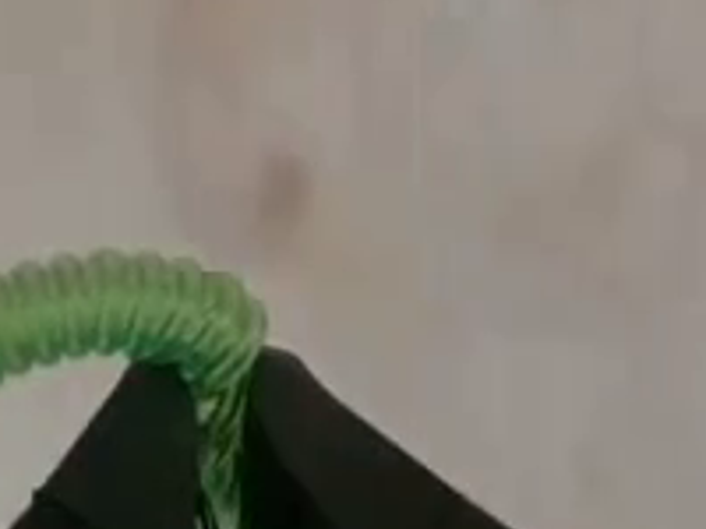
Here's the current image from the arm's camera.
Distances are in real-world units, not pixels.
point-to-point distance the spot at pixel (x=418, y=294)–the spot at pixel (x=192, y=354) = 0.139m
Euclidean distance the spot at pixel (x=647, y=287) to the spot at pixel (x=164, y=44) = 0.110m
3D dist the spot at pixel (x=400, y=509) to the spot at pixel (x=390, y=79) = 0.153m
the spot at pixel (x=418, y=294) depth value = 0.240m
